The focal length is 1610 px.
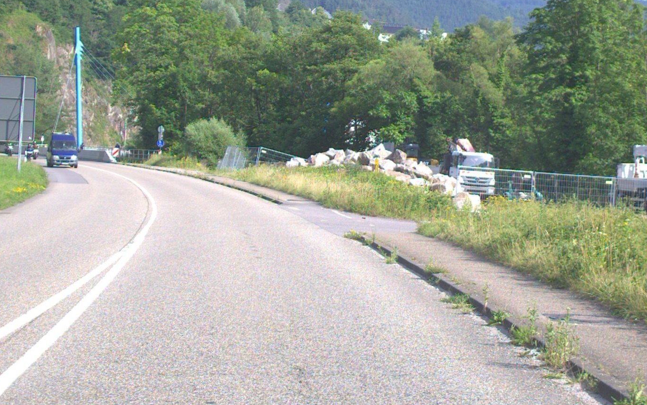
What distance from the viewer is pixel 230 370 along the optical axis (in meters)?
12.1

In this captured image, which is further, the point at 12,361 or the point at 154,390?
the point at 12,361

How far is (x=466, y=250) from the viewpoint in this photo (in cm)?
2712

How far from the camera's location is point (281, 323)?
1548 cm

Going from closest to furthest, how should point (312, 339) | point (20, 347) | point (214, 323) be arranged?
point (20, 347), point (312, 339), point (214, 323)

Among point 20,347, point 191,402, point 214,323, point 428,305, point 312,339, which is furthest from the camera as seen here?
point 428,305

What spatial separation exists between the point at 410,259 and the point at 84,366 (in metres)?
13.2

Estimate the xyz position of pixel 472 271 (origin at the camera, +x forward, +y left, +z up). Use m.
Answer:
(22.01, -2.03, -0.93)

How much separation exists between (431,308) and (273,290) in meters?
2.77

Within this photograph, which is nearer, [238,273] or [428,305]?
[428,305]

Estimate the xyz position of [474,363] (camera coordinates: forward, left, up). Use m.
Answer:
(12.78, -1.20, -1.26)

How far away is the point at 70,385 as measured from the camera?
11174 mm

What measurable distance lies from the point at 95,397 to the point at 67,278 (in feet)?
33.9

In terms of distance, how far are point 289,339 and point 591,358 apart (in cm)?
307

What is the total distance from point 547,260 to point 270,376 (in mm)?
9731

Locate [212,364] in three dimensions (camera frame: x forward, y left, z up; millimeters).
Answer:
(12486, 861, -1242)

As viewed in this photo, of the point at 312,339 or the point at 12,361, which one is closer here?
the point at 12,361

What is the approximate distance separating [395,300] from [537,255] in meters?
4.52

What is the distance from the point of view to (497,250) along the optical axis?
25.1 m

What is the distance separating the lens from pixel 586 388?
1122cm

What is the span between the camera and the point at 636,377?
11.2m

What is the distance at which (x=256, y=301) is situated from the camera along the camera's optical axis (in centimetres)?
1791

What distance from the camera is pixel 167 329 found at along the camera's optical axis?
48.7 feet
